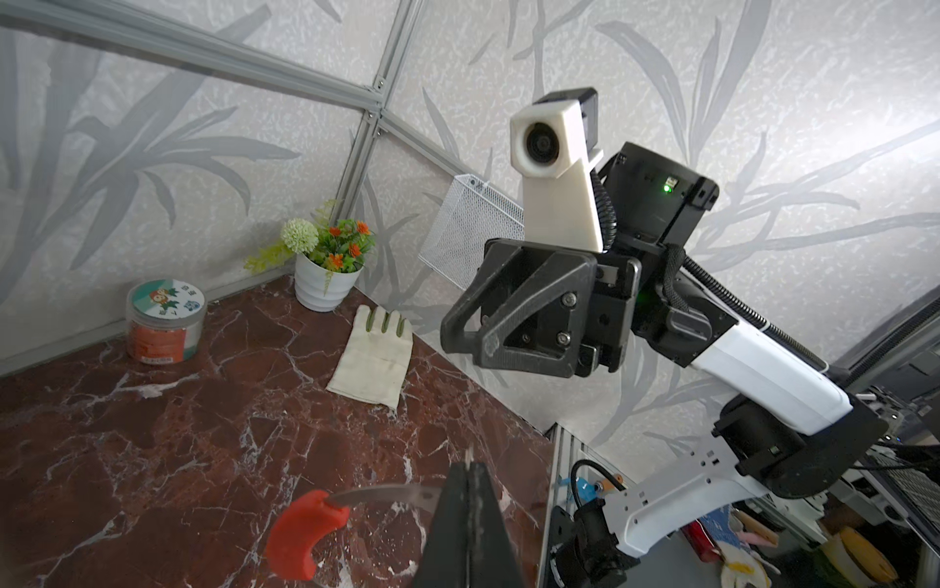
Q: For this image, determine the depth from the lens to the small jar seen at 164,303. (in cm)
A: 45.1cm
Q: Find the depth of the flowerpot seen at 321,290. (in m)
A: 0.659m
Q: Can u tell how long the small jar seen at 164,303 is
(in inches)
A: 4.5in
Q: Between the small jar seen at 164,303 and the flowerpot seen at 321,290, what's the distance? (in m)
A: 0.242m
